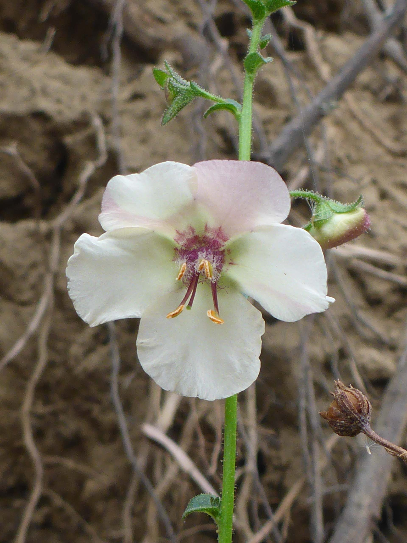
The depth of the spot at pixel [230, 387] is 3.4 in.
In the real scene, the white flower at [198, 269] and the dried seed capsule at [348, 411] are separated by 0.9 in, point to point.
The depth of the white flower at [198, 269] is 3.5 in.
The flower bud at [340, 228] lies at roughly 3.5 in from the camera.
